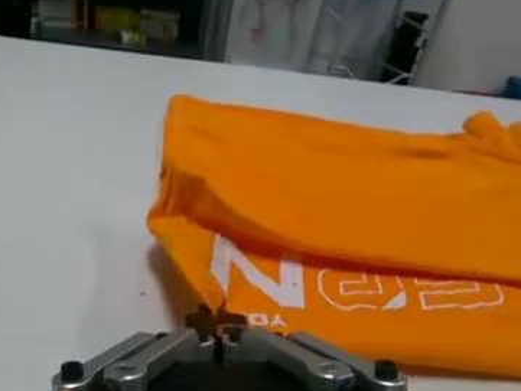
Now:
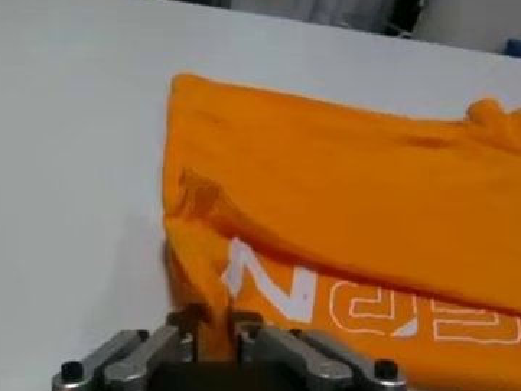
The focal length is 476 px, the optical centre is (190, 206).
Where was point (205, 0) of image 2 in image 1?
[198, 51]
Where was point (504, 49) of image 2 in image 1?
[505, 87]
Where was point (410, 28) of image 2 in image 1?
[409, 68]
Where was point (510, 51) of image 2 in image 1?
[511, 89]
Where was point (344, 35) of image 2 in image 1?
[356, 87]
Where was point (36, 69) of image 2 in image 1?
out of view
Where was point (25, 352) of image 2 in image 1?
out of view
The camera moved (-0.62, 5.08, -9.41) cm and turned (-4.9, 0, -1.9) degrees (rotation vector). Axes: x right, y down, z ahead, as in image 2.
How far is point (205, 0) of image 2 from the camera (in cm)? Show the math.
Same point in image 1: (198, 51)
Lens distortion: small
With the camera's turn undone = (198, 51) rotated by (4.9, 0, 1.9) degrees = (204, 5)
Parallax in y = 5 - 0 = 5 px, too small to triangulate
Depth ~ 175.7 cm
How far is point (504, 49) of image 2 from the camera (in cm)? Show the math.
Same point in image 1: (505, 87)
Lens distortion: small
With the camera's turn undone = (505, 87) rotated by (4.9, 0, 1.9) degrees = (517, 54)
Parallax in x = 517 - 504 = 13 px
Pixels from centre = 517 - 190 = 327 px
Depth = (focal length * move right - pixels from centre * move ahead) / parallax = (476 * (-0.62) - 327 * (-9.41)) / 13 = (-295.12 - (-3077.07)) / 13 = 2781.95 / 13 = 214.0 cm
